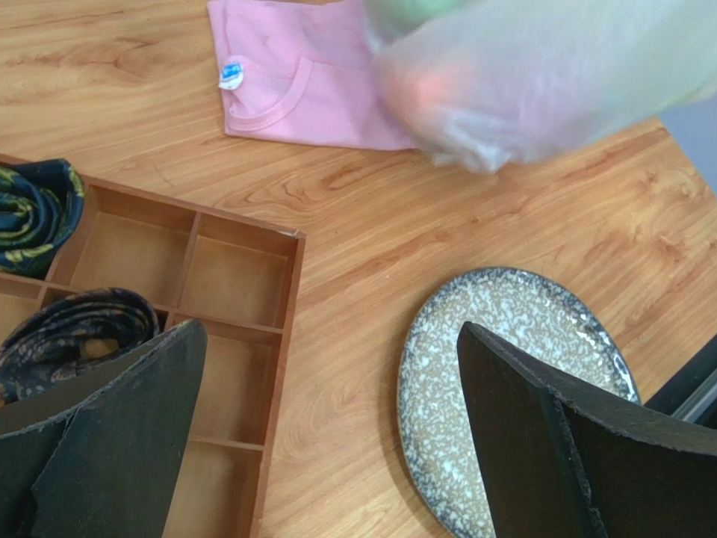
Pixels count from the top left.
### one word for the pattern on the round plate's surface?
Speckled

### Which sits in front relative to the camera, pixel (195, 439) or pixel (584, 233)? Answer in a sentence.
Checking pixel (195, 439) against pixel (584, 233), the one with less depth is pixel (195, 439).

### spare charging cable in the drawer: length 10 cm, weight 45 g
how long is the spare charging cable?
The spare charging cable is 10 cm long.

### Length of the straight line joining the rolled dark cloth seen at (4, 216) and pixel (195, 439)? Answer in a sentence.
The estimated distance from pixel (195, 439) to the rolled dark cloth seen at (4, 216) is 205 millimeters.

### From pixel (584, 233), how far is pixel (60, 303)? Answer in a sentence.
A straight line from pixel (584, 233) to pixel (60, 303) would be 551 millimeters long.

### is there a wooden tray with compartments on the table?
Yes, there's a divided wooden tray on the left.

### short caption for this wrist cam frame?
Gripper above a table with folded clothing, organizer and plate

